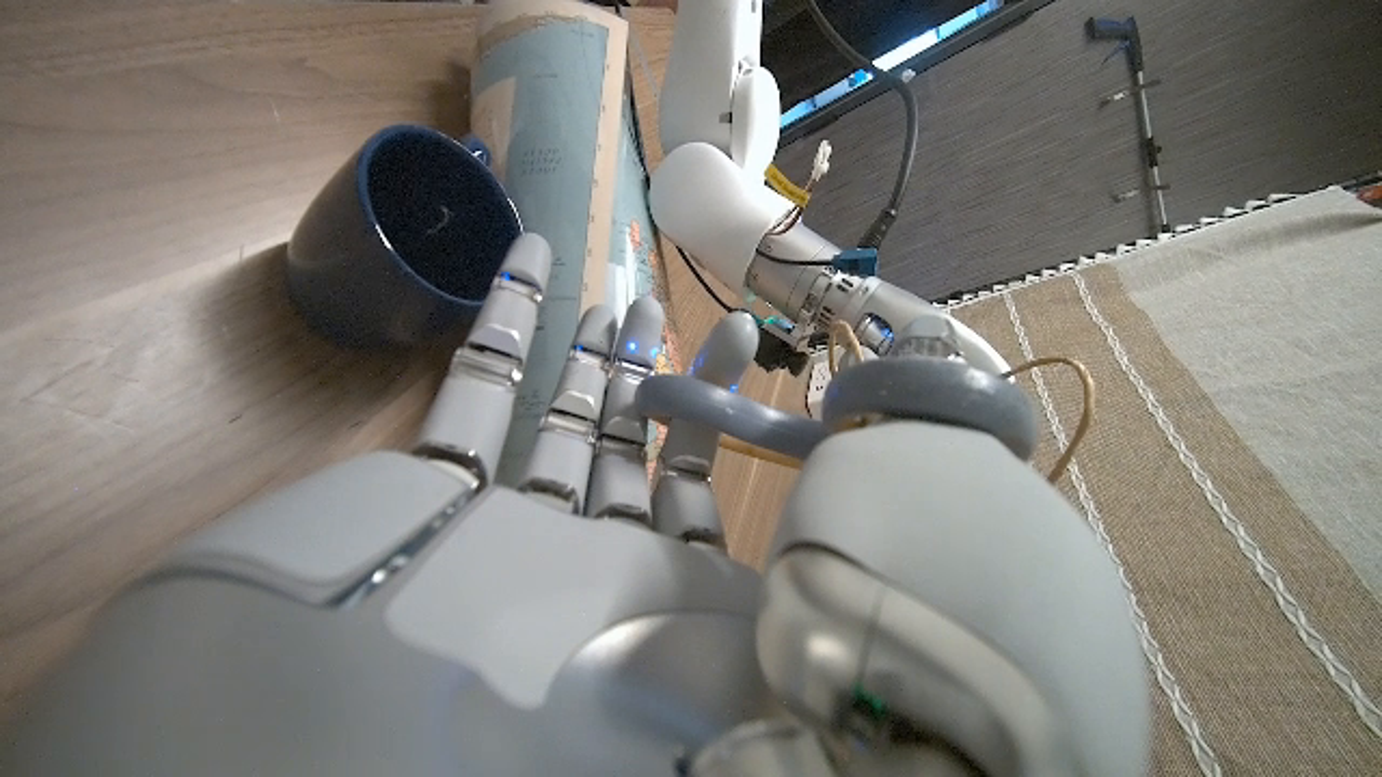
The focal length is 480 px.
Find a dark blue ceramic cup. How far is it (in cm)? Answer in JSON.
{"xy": [404, 234], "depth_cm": 26.9}
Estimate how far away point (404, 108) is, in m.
0.34
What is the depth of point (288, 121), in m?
0.27
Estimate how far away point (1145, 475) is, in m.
0.57
